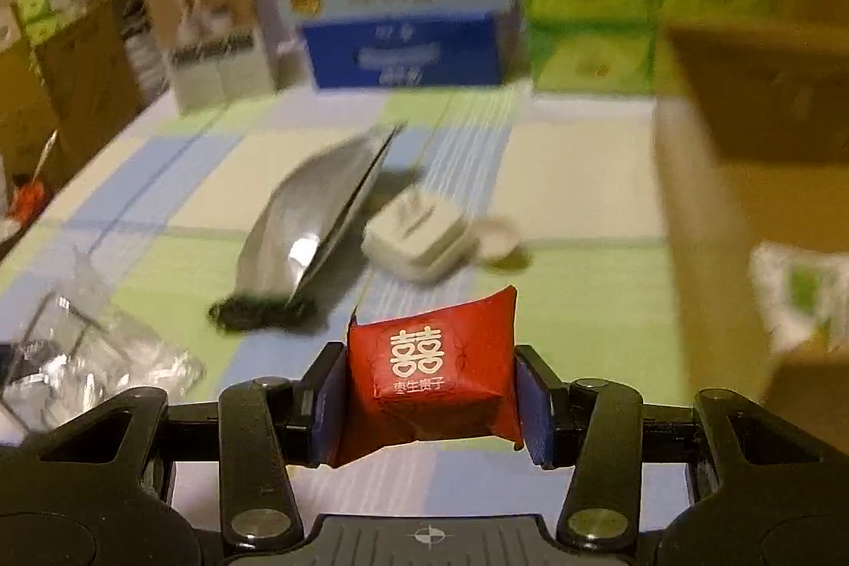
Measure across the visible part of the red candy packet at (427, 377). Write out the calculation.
True size ≈ 3.0 cm
Edge pixels: (421, 314), (434, 440)
Size in pixels = √((434 − 421)² + (440 − 314)²) = 127 px
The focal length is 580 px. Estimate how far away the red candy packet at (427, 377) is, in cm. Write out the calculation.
Depth = focal length × true size ÷ size in pixels = 580 × 3.0 ÷ 127 = 13.7 cm
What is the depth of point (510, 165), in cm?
49.3
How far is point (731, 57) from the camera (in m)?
0.39
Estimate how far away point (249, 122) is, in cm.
63.3
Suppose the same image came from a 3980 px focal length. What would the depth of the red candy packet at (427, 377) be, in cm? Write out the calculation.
Depth = focal length × true size ÷ size in pixels = 3980 × 3.0 ÷ 127 = 94.0 cm
